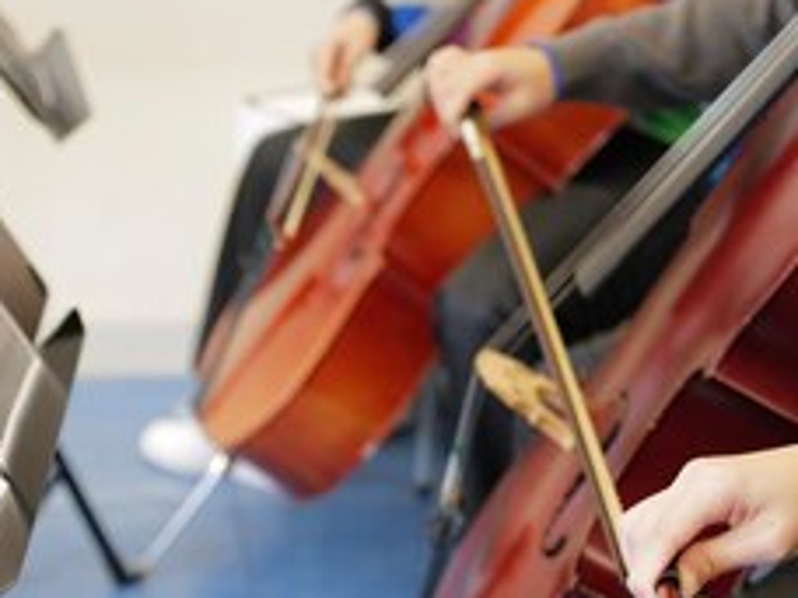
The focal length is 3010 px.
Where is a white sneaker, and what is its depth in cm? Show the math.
Location: (190, 452)
Opposite edges: (145, 431), (278, 487)
Span in pixels = sqrt((278 - 145)^2 + (487 - 431)^2) = 144 px
Physical span ≈ 15.6 cm
Distance from the camera = focal length * physical span / span in pixels = 3010 * 15.6 / 144 = 326.1 cm
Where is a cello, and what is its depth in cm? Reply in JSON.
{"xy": [743, 344], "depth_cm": 196.8}
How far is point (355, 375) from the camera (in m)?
2.66
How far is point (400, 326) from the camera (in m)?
2.65
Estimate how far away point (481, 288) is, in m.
2.65
